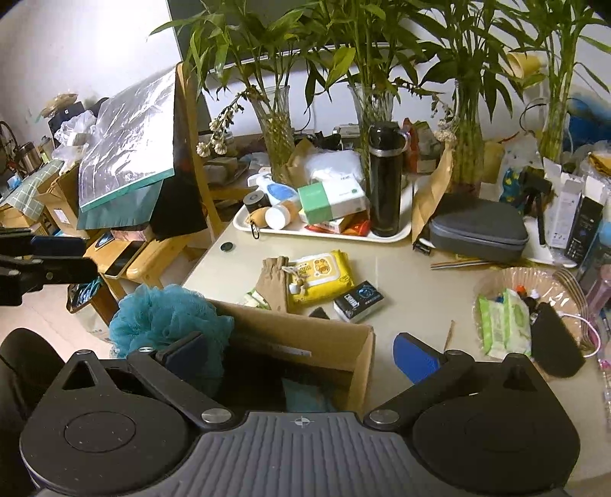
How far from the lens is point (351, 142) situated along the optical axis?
0.963 m

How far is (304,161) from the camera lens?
730 millimetres

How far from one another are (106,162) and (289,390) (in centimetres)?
93.4

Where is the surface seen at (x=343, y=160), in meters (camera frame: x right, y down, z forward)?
(0.110, -0.273, 0.702)

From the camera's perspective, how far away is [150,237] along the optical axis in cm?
79.6

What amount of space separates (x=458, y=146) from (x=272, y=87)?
1.508ft

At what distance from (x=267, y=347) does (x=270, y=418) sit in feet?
0.941

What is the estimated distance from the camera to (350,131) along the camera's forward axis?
1010 mm

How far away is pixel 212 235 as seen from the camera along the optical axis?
1019 mm

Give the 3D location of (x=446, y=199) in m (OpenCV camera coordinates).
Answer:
(0.305, -0.139, 0.534)

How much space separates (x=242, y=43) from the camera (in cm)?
49.1

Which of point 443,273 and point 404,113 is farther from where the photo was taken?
point 404,113

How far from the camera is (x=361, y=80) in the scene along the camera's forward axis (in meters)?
0.503

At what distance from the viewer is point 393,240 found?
570 mm

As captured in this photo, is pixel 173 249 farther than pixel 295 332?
Yes

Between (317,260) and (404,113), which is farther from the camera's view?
(404,113)

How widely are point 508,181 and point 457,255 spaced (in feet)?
0.794
